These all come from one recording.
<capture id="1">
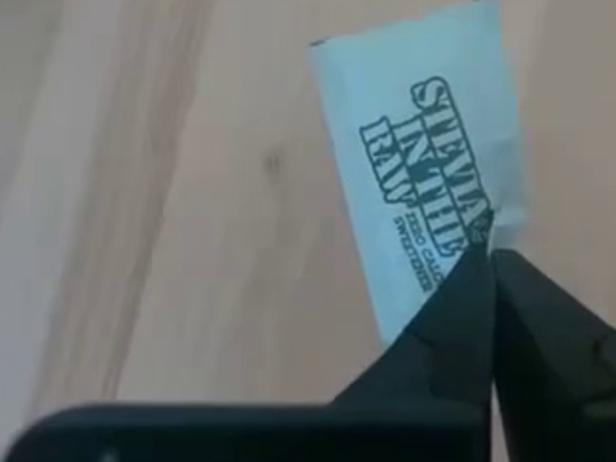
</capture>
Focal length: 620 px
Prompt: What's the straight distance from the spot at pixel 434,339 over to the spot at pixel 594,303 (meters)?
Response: About 0.103 m

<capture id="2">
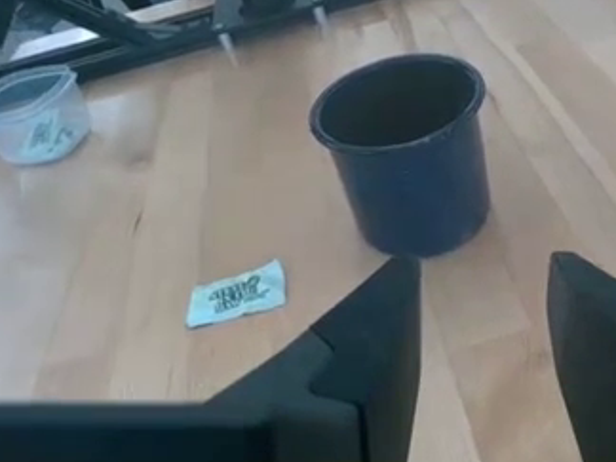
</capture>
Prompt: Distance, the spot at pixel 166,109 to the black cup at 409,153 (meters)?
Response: About 0.371 m

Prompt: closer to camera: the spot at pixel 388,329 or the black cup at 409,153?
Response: The spot at pixel 388,329

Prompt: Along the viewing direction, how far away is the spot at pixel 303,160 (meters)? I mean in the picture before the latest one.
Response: About 0.176 m

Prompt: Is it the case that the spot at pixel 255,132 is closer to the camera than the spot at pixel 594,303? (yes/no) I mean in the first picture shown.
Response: No

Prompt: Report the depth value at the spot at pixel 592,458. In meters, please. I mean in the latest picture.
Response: About 0.081 m

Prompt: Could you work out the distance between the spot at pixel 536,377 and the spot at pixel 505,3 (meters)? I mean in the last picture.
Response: About 0.441 m

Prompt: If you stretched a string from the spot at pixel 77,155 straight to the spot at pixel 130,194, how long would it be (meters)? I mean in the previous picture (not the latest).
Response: About 0.020 m

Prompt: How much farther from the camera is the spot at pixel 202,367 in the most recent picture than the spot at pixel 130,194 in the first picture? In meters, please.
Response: 0.180 m

